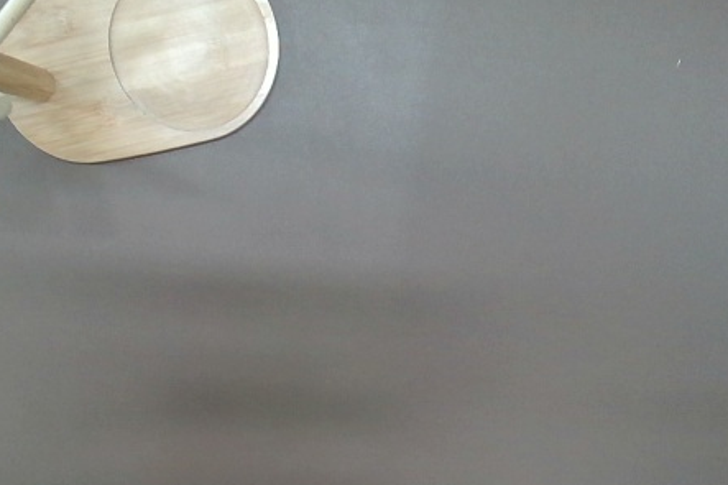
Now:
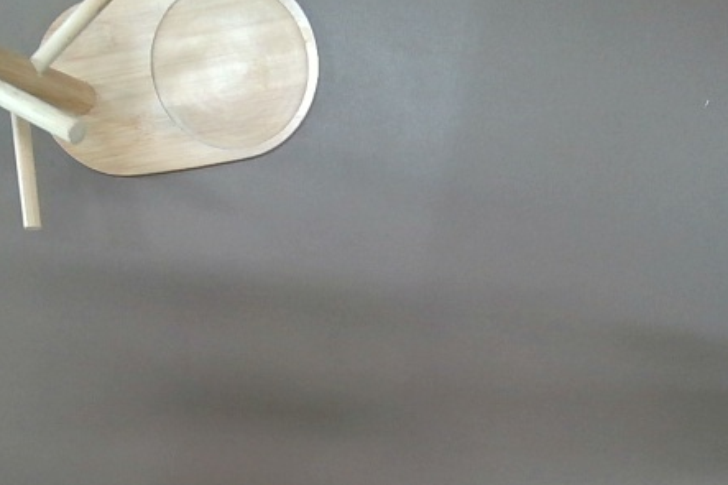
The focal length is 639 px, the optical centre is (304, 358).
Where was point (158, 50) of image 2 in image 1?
[116, 33]
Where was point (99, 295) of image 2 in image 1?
[71, 285]
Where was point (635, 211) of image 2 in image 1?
[610, 176]
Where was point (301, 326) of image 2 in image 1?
[276, 308]
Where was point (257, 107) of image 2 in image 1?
[219, 87]
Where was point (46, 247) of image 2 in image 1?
[15, 239]
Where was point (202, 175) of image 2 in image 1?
[168, 159]
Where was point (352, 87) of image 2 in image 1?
[315, 63]
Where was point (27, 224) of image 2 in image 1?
out of view
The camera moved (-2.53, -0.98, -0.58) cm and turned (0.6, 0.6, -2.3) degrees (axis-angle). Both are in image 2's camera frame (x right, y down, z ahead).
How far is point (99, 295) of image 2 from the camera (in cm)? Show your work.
In image 1: (71, 285)
Lens distortion: small
Corrected for the turn = (71, 285) rotated by (-0.6, -0.6, 2.3) degrees = (67, 282)
Shift in x = 67 − 99 = -32 px
Pixels from centre = 67 − 304 = -237 px
Depth = (focal length × move right − pixels from centre × move ahead) / shift = (639 × (-2.53) − (-237) × (-0.58)) / (-32) = (-1616.67 − 137.46) / (-32) = -1754.13 / (-32) = 54.8 cm
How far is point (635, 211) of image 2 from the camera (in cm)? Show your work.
In image 1: (610, 176)
Lens distortion: small
Corrected for the turn = (610, 176) rotated by (-0.6, -0.6, 2.3) degrees = (608, 196)
Shift in x = 608 − 635 = -27 px
Pixels from centre = 608 − 304 = 304 px
Depth = (focal length × move right − pixels from centre × move ahead) / shift = (639 × (-2.53) − 304 × (-0.58)) / (-27) = (-1616.67 − (-176.32)) / (-27) = -1440.35 / (-27) = 53.3 cm
